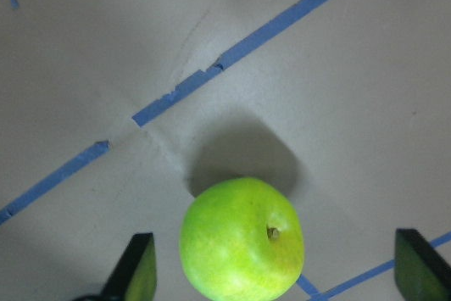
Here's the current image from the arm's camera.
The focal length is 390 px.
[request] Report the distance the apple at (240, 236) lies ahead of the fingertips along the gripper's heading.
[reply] 71 mm
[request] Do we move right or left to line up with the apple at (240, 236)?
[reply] left
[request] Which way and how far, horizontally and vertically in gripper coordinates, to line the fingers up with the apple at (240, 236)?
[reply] 14 mm to the left, then 33 mm down
